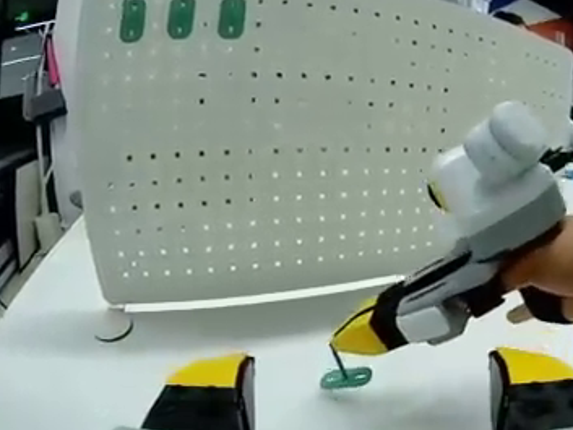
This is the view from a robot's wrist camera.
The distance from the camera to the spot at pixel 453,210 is 6.7 in.
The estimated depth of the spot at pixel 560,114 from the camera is 16.4 in.
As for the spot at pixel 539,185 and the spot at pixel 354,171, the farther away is the spot at pixel 354,171.
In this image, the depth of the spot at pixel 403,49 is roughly 13.3 in.
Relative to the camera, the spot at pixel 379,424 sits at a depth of 9.0 in.
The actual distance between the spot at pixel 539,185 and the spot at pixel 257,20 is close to 11.4 in.
